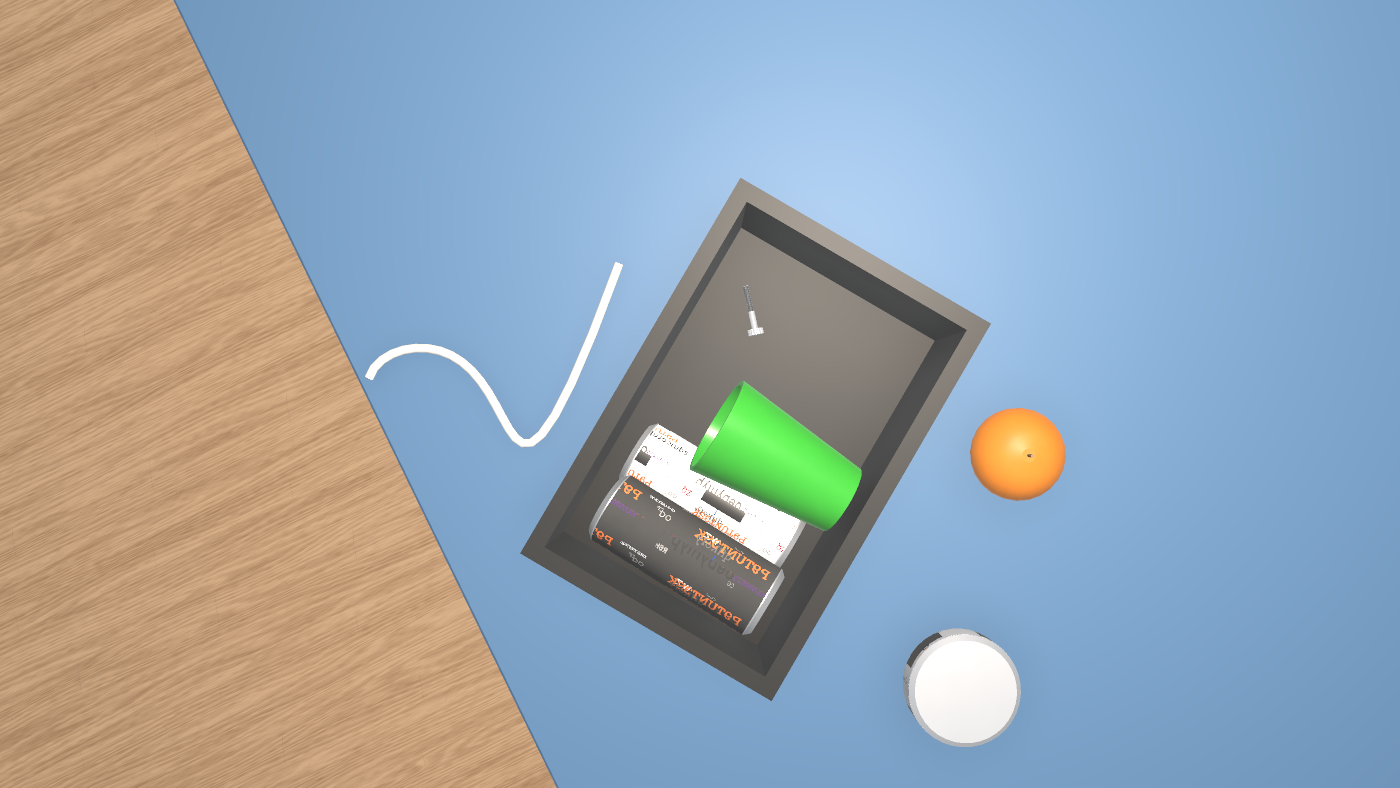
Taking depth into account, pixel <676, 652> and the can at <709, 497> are 157 millimeters apart.
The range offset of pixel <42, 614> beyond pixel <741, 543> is 864 millimeters.
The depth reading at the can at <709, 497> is 880 millimeters.
